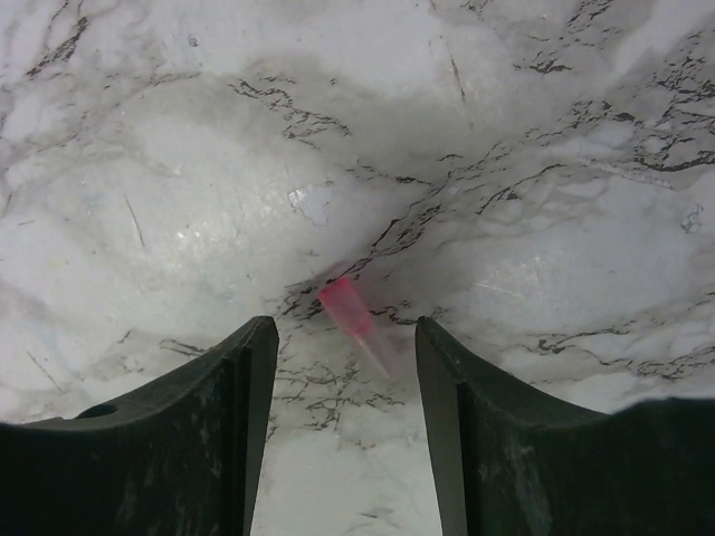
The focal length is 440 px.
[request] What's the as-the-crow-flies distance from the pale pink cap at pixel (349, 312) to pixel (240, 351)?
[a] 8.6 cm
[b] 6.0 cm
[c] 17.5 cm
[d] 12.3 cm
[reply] [b] 6.0 cm
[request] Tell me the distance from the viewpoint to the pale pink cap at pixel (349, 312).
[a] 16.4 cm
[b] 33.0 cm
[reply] [a] 16.4 cm
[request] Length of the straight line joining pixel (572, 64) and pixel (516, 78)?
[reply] 1.7 cm
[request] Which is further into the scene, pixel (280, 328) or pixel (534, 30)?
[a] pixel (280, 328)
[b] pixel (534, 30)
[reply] [a] pixel (280, 328)
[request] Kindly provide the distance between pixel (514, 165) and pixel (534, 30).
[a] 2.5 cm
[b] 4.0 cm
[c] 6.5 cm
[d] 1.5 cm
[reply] [b] 4.0 cm
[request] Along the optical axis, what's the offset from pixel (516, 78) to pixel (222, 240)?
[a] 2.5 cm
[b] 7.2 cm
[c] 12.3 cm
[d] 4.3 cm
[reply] [a] 2.5 cm
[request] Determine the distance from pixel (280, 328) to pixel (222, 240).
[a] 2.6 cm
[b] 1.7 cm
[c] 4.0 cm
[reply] [c] 4.0 cm
